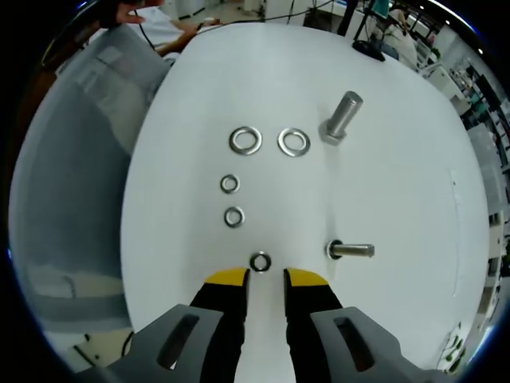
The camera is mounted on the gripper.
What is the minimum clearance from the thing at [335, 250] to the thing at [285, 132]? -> 9.1 cm
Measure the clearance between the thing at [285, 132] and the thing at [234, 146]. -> 1.7 cm
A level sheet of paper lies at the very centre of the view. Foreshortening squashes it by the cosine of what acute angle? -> 16°
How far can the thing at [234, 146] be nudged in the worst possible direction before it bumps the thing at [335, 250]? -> 11.5 cm
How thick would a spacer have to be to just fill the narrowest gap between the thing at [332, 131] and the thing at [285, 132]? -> 1.6 cm
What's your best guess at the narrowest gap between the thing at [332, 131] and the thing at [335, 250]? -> 10.3 cm
